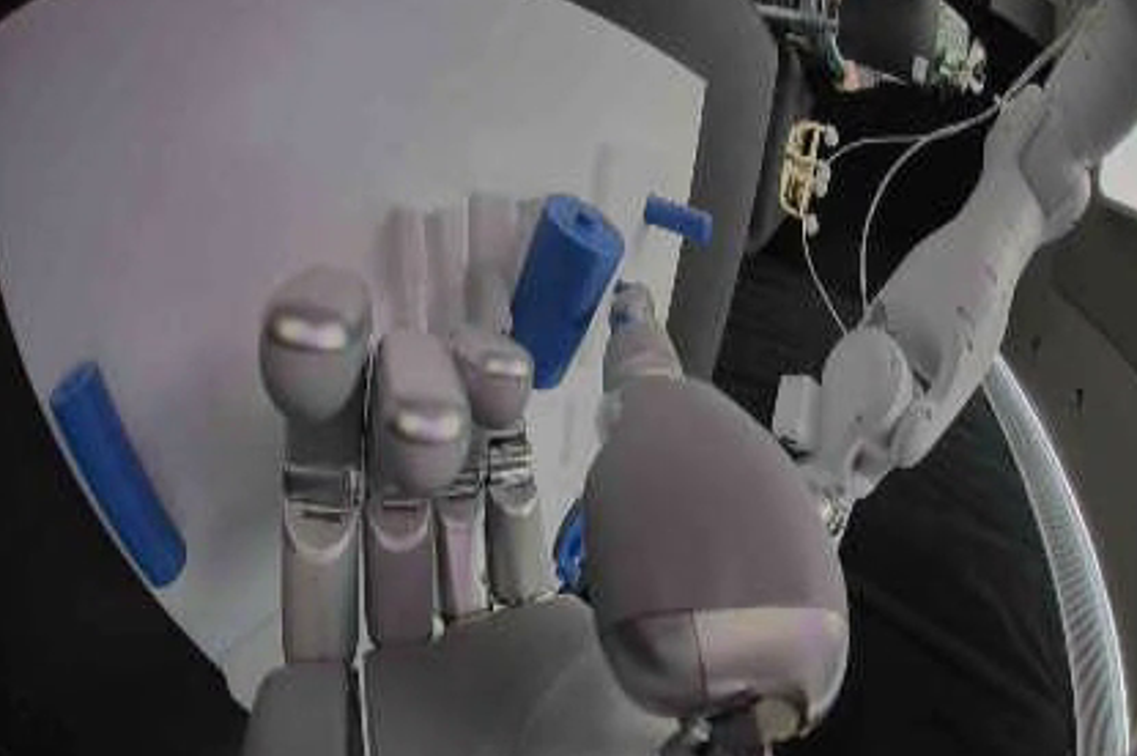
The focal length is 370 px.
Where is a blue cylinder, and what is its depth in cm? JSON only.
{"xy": [560, 288], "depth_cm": 13.1}
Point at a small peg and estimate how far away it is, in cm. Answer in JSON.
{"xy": [678, 223], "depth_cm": 20.4}
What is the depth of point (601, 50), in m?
0.144
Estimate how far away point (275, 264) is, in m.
0.079
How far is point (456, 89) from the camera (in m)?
0.101
